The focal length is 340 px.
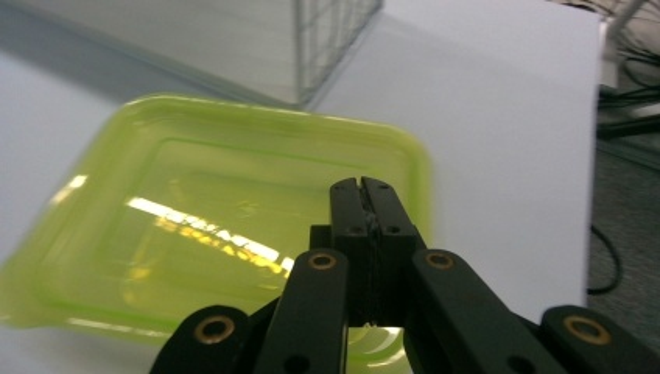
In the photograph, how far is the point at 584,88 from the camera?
0.264m

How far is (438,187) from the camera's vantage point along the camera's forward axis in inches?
8.24

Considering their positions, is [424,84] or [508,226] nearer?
[508,226]

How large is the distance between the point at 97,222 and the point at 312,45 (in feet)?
0.601

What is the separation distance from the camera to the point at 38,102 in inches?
9.13

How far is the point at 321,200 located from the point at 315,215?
0.036 ft

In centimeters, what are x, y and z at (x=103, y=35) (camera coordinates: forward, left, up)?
(25.2, 16.9, 11.3)

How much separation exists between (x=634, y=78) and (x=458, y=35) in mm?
1263

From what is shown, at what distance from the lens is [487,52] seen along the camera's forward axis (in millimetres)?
281

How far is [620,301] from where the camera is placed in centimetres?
71.2

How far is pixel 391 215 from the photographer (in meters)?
0.086

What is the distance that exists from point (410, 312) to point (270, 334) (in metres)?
0.036

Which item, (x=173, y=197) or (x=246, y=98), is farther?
(x=246, y=98)

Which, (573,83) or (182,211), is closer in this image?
(182,211)

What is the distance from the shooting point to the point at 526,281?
0.182 meters

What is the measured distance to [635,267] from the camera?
754 mm

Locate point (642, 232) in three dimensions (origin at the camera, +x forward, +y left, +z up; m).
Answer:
(0.803, -0.747, -0.111)

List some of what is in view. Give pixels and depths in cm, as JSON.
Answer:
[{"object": "square green tray", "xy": [203, 226], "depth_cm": 18.4}]
